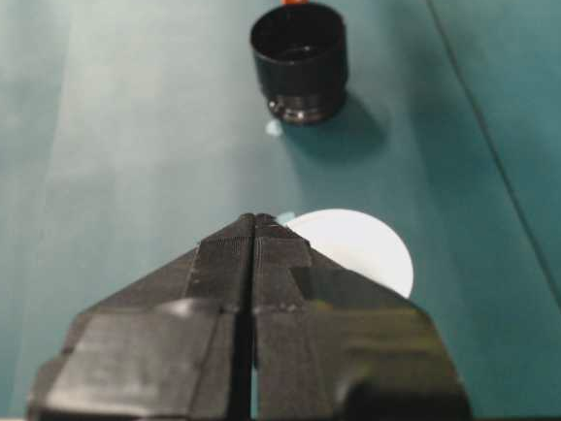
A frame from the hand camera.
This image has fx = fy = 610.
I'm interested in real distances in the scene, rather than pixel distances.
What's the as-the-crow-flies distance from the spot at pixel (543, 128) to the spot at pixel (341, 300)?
~41.7 centimetres

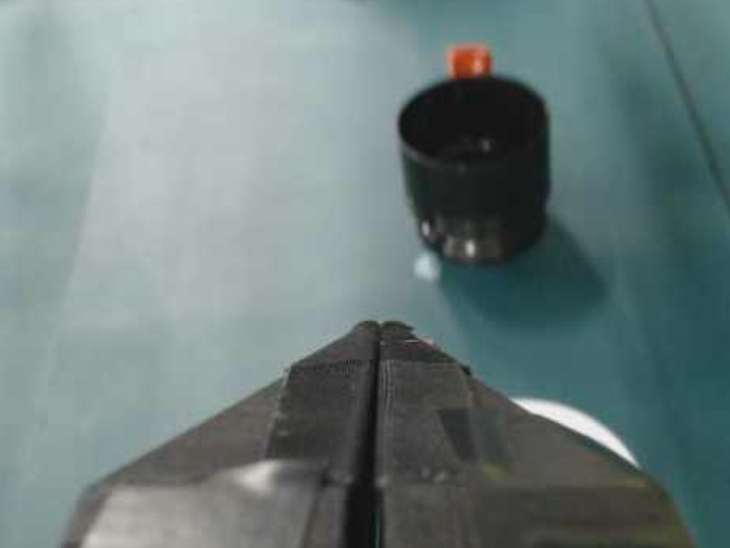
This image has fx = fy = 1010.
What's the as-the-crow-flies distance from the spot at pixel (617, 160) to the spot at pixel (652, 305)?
~11.3 centimetres

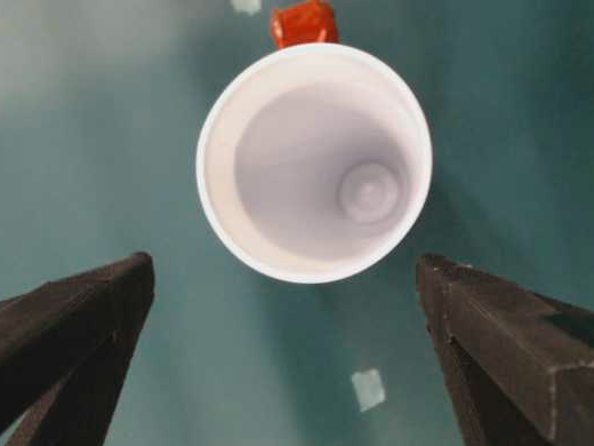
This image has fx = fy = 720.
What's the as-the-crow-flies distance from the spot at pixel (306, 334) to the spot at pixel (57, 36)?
~18.0 centimetres

